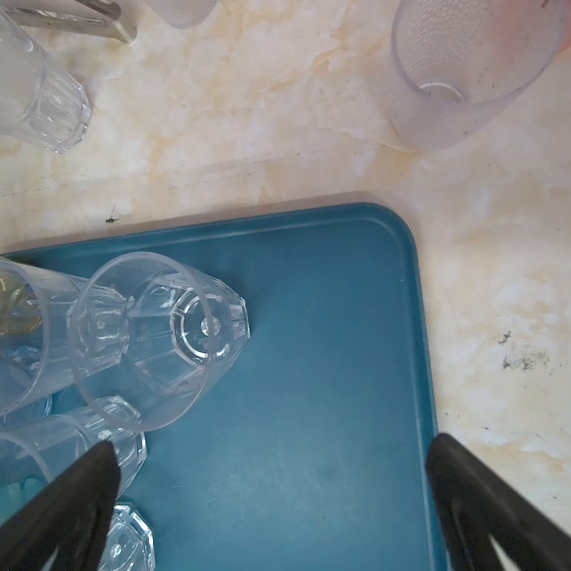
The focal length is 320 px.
To slide the frosted tumbler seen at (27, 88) away from the centre of the photo, which side of it should you push on, right or left?
a. left
b. right
Answer: b
Which side of centre would the frosted tumbler appear on in a copy of this photo wrongly mirrored left-to-right once, right or left?
a. right
b. left
Answer: a
